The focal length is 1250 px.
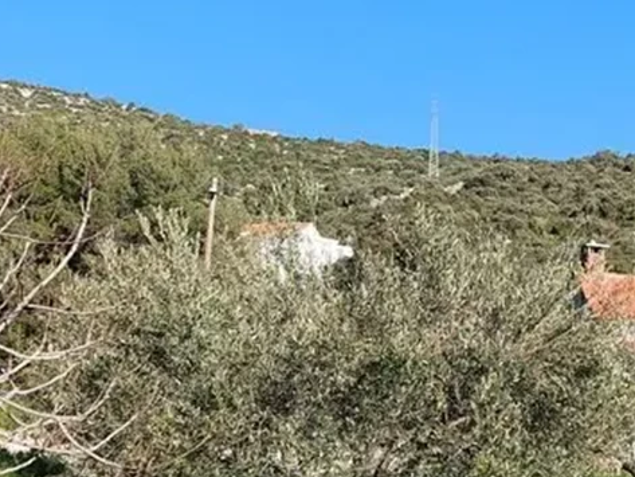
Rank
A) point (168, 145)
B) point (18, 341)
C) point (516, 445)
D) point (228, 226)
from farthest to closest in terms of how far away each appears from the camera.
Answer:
1. point (168, 145)
2. point (228, 226)
3. point (18, 341)
4. point (516, 445)

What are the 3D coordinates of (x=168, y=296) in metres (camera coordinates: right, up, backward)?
(-1.21, -0.47, -10.06)

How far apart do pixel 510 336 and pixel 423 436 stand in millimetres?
1106

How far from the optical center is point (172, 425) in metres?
9.50

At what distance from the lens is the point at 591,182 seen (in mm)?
49720

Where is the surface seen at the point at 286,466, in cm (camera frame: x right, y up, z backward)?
(-24, -174, -949)

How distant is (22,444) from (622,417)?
624 centimetres

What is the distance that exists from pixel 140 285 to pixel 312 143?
45.6 m

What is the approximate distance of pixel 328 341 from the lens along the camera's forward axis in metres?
9.72

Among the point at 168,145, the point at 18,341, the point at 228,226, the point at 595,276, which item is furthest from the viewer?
the point at 168,145

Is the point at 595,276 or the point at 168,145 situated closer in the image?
the point at 595,276

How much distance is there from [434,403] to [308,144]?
150 ft

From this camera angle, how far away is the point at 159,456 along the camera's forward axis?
370 inches

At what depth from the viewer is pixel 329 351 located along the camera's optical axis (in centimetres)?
969

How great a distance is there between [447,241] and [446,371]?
1.20 metres

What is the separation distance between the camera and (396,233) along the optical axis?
10.8 m

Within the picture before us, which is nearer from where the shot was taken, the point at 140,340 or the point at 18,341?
the point at 140,340

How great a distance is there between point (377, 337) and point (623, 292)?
3051mm

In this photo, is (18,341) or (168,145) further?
(168,145)

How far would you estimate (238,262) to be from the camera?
10.9 meters

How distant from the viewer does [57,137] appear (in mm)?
26036

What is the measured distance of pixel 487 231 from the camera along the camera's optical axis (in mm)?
11478

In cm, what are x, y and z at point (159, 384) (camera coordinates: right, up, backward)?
(-124, -115, -969)
